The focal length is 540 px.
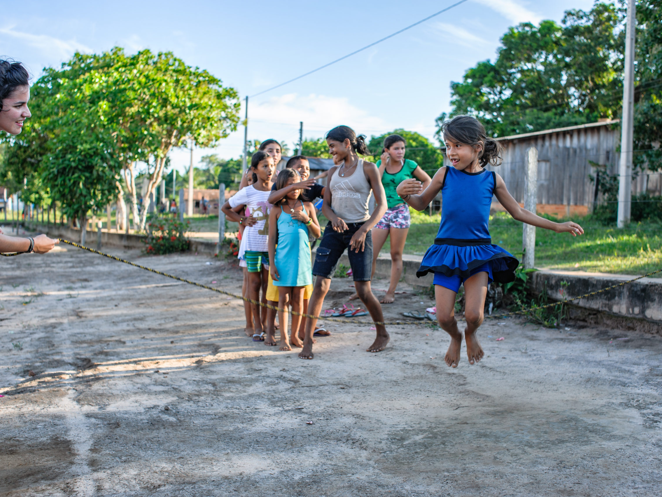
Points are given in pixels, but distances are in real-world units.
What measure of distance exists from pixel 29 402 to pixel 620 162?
12.7 m

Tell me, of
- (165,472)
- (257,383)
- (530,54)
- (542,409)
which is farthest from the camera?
(530,54)

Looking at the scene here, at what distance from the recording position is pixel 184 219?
21.0 meters

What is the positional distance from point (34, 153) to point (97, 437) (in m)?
25.1

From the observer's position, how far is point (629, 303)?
5.29m

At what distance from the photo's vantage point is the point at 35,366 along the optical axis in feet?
14.7

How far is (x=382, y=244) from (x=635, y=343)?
305 cm

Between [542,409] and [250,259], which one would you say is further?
[250,259]

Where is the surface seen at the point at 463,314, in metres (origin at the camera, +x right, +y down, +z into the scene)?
(1.56, 0.77, 6.36)

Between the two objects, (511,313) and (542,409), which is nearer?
(542,409)

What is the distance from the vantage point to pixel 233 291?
28.0 ft

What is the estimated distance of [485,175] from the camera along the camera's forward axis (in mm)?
3780

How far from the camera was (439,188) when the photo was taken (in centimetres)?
378

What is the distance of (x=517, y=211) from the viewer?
3.79 m

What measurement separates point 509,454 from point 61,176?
1759cm

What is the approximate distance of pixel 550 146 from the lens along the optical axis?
21.3m

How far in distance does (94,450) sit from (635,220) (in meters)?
12.1

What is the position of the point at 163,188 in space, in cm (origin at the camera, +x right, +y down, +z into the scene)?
(-1470, -525, 4814)

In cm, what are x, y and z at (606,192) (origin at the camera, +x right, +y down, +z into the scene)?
(736, -150, 1439)

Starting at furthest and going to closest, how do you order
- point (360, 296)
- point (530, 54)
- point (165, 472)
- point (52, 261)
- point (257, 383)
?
point (530, 54), point (52, 261), point (360, 296), point (257, 383), point (165, 472)

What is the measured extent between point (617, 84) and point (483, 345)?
30.7m

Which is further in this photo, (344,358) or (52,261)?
(52,261)

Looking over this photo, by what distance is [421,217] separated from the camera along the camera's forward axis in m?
14.9
